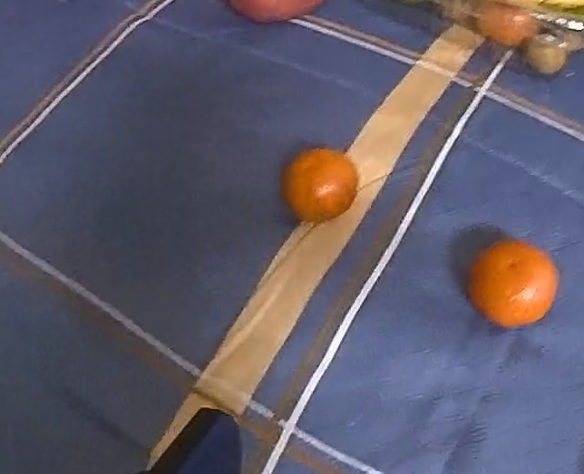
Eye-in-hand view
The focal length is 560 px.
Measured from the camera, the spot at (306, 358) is 23.5 centimetres away.
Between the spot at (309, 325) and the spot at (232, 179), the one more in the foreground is the spot at (309, 325).
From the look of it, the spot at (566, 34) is 29.5 centimetres from the camera.
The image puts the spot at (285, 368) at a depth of 23.3 centimetres.
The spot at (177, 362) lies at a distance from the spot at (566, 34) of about 28.5 centimetres.
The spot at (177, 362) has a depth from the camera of 23.8 centimetres.
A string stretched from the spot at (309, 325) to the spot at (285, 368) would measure 2.2 centimetres.
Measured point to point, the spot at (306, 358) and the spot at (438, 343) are 5.8 centimetres apart.
